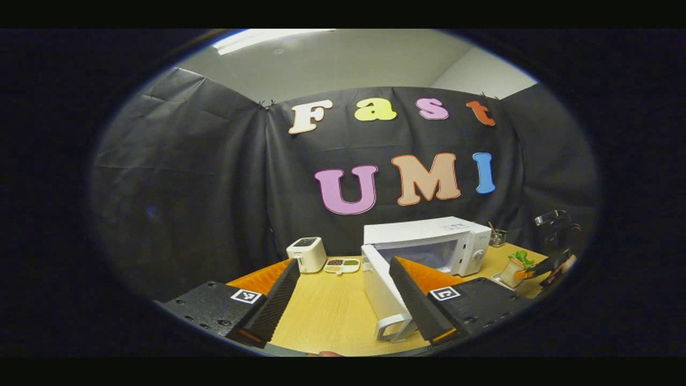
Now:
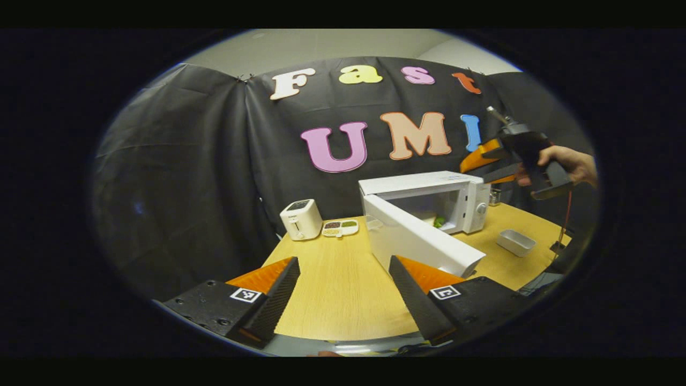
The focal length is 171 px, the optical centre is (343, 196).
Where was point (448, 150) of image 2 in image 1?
[457, 193]
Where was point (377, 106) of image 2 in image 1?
[389, 147]
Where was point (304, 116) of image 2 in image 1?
[319, 155]
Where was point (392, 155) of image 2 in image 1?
[400, 201]
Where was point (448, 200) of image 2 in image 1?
[447, 248]
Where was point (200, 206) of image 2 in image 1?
[213, 228]
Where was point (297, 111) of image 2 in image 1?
[313, 149]
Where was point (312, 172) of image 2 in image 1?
[323, 212]
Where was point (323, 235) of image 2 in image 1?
[325, 270]
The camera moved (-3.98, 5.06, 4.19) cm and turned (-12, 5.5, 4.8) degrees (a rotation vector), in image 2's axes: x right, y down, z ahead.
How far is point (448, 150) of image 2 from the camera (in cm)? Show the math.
Match in image 1: (457, 193)
Lens distortion: too large to triangulate
Depth by eye ~ 76.7 cm
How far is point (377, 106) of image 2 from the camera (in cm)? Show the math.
Match in image 1: (389, 147)
Lens distortion: too large to triangulate
Depth by eye ~ 72.1 cm
